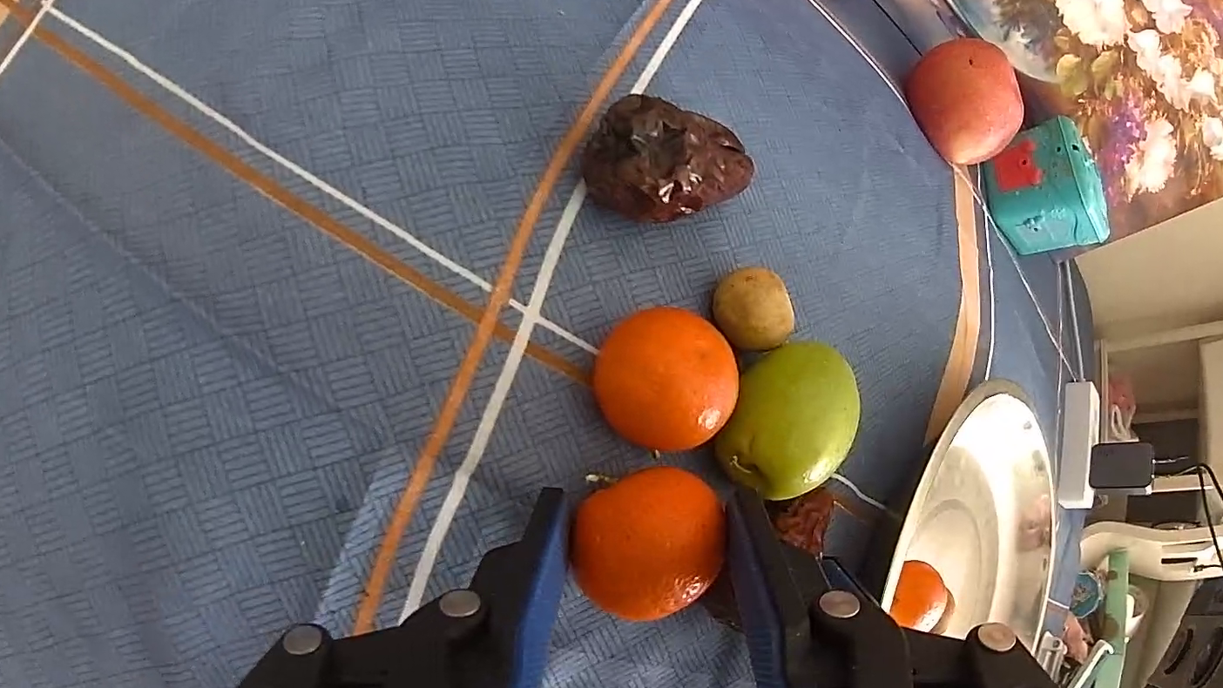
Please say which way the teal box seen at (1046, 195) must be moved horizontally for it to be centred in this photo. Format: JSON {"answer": "left"}
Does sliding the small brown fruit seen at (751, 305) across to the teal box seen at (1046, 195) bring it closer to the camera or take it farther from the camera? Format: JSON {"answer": "farther"}
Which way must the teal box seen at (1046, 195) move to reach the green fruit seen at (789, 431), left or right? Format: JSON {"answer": "left"}
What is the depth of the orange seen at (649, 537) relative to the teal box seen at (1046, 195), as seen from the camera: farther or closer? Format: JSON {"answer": "closer"}
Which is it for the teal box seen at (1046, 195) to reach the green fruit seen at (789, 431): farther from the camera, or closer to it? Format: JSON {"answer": "closer"}
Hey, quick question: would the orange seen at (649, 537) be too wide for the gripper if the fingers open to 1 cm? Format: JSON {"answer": true}
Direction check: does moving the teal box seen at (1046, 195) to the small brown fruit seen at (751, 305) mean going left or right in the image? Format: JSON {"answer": "left"}
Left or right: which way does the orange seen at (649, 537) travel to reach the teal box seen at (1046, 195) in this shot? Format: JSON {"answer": "right"}
